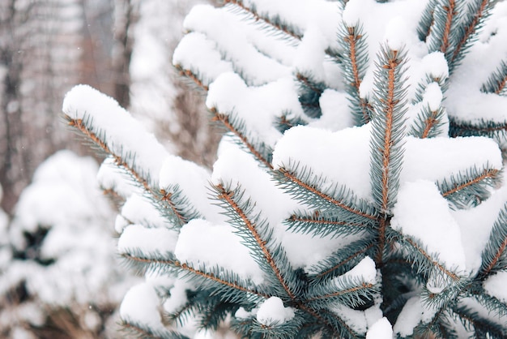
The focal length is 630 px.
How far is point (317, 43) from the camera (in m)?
0.745
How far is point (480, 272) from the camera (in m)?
0.619
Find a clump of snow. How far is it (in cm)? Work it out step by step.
Location: (116, 129)
Opposite edges: (70, 90), (160, 167)
Size in the image = sqrt((160 - 70)^2 + (167 - 90)^2) = 118 px
Physical size ≈ 12.2 cm
Distance from the camera = focal length * physical size / size in the image = 630 * 12.2 / 118 = 65.1 cm
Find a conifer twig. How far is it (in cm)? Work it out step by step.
Location: (122, 163)
Opposite edges: (66, 115), (185, 220)
Size in the image = sqrt((185 - 66)^2 + (220 - 115)^2) = 159 px
Physical size ≈ 15.9 cm
Distance from the camera = focal length * physical size / size in the image = 630 * 15.9 / 159 = 63.0 cm
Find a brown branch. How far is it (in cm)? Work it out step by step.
Location: (194, 271)
Opposite edges: (123, 253), (269, 295)
Size in the image = sqrt((269 - 123)^2 + (295 - 253)^2) = 152 px
Physical size ≈ 14.7 cm
Distance from the camera = focal length * physical size / size in the image = 630 * 14.7 / 152 = 60.9 cm
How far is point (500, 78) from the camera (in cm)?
68.6
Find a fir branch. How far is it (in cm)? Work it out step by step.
Location: (388, 127)
Opposite edges: (383, 212), (391, 49)
Size in the image = sqrt((391 - 383)^2 + (212 - 49)^2) = 163 px
Physical size ≈ 14.0 cm
Distance from the camera = focal length * physical size / size in the image = 630 * 14.0 / 163 = 54.1 cm
